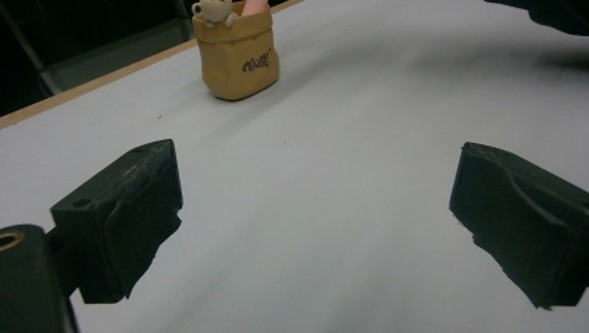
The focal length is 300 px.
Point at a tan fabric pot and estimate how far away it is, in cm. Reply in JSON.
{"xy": [238, 52], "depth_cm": 28.6}
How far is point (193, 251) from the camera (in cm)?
18.0
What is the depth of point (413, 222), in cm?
17.9
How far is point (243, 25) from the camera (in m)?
0.28
